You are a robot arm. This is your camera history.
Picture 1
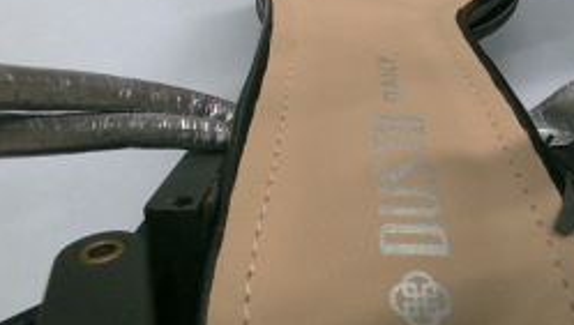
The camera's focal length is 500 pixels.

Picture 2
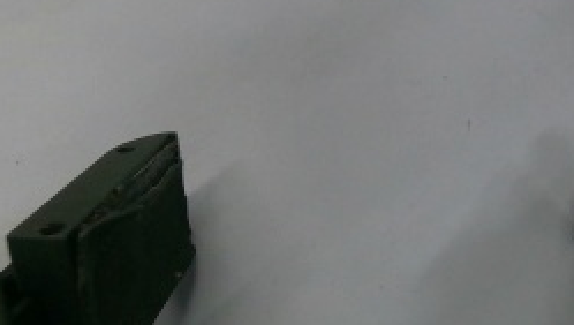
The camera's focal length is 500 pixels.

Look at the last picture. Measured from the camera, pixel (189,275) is 4.0 inches away.
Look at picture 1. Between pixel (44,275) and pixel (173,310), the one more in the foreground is pixel (173,310).
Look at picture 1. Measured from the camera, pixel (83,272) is 2.7 inches away.
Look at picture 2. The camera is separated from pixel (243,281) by 3.9 inches.
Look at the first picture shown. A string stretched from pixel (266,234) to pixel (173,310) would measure 0.7 inches.
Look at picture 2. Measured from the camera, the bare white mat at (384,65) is 4.7 inches away.
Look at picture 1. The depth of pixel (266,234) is 3.0 inches.
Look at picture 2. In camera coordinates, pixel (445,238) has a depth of 3.9 inches.
